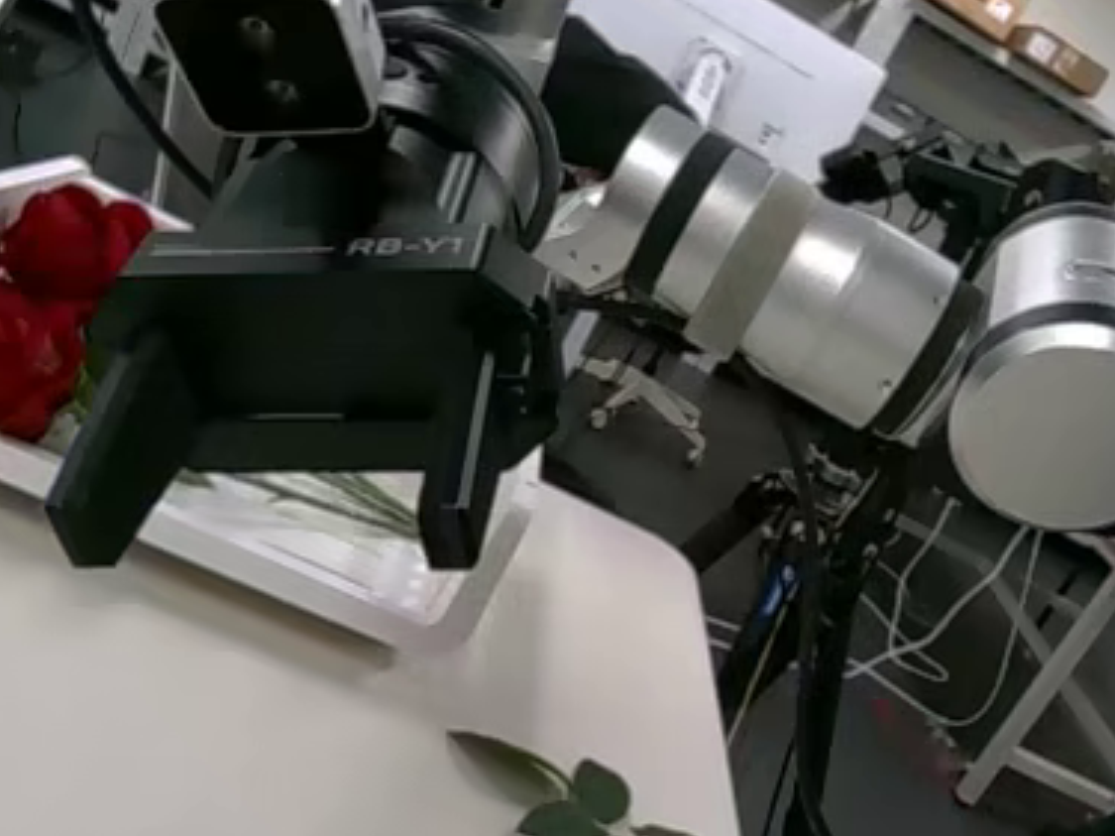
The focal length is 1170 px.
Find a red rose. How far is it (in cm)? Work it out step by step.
Pixel: (7, 361)
Endpoints: (16, 293), (16, 435)
Size in pixels = 435 − 293 = 142 px
Actual size ≈ 7.4 cm
Depth = focal length × actual size / size in pixels = 1170 × 7.4 / 142 = 61.0 cm
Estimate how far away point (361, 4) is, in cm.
27.0
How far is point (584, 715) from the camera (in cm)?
73.0
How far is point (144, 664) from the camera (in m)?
0.56
